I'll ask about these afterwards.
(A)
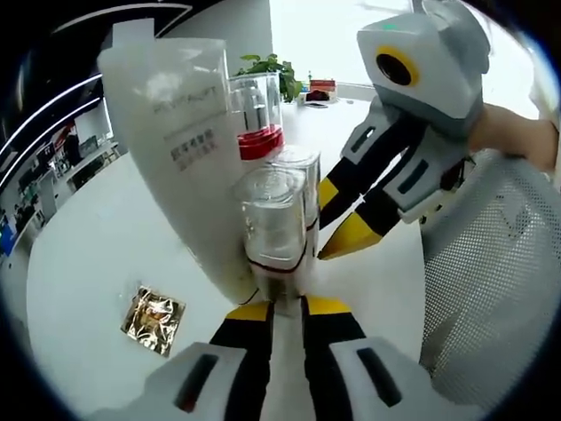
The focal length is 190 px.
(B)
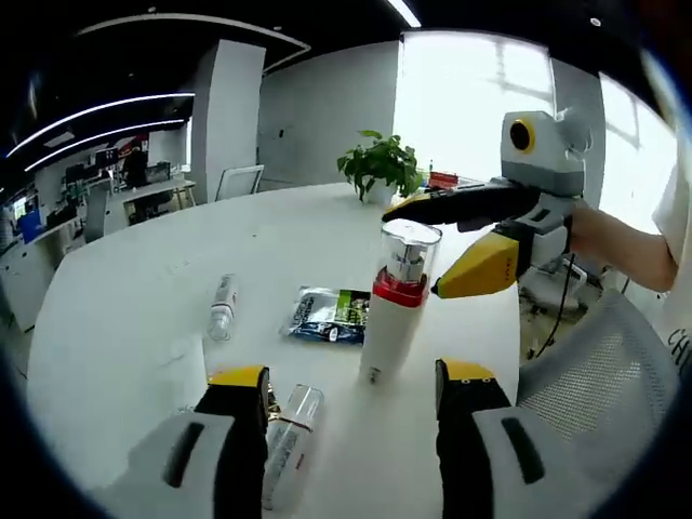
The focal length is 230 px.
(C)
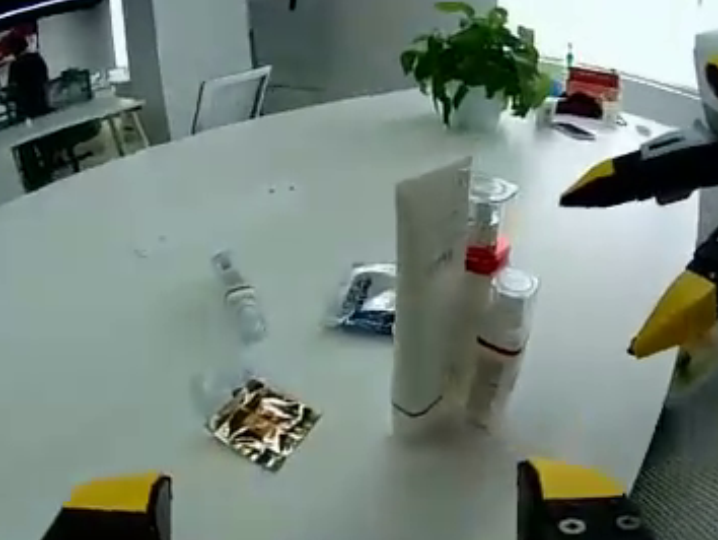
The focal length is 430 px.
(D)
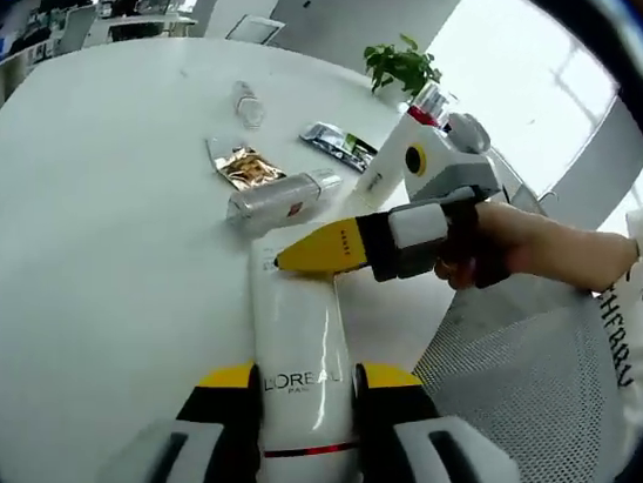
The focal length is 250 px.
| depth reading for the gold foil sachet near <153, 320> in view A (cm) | 13 |
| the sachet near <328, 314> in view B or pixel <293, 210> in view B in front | sachet near <328, 314> in view B |
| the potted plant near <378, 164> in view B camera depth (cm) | 88 |
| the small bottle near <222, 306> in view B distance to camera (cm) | 26 |
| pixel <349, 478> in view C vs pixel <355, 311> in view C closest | pixel <349, 478> in view C |
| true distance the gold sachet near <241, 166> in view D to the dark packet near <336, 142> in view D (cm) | 18 |
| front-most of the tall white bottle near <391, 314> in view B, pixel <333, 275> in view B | tall white bottle near <391, 314> in view B |
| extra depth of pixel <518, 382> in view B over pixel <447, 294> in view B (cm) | 9 |
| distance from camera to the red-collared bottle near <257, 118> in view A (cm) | 9 |
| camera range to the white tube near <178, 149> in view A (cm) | 6 |
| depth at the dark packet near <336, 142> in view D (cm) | 37 |
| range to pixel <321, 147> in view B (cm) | 276 |
